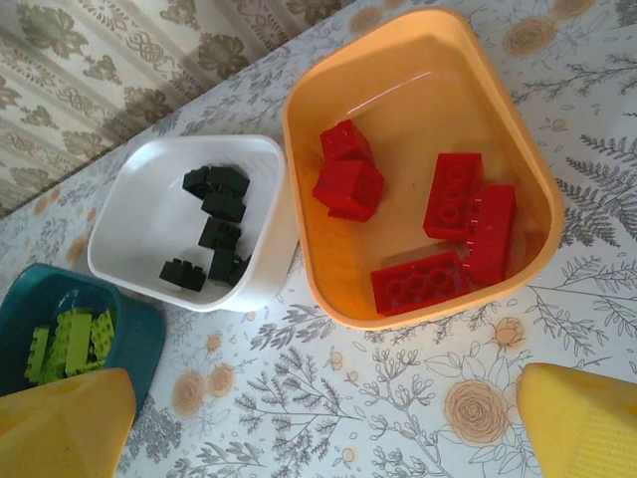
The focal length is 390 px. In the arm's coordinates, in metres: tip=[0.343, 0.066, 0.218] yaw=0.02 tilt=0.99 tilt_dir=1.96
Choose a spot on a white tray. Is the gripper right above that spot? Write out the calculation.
White tray: pixel (149, 189)
Going straight down, the gripper lands at: (475, 408)
Offset right in the picture ≈ -0.326 m
Offset up in the picture ≈ 0.256 m
Picture right, in the arm's axes = (cos(yaw), sin(yaw)) = (cos(0.02), sin(0.02)) = (1.000, 0.020)
Picture up, in the arm's axes = (-sin(yaw), cos(yaw)) = (-0.020, 1.000)
Move = offset right * picture right + offset up * picture up = -0.326 * (1.000, 0.020) + 0.256 * (-0.020, 1.000) = (-0.331, 0.249) m
Goal = tip + move = (0.343, 0.066) + (-0.331, 0.249) = (0.012, 0.315) m
Length of the move = sqrt((-0.331)^2 + 0.249^2) = 0.414 m
Lined up (within 0.02 m)? 0.414 >= 0.02, so no
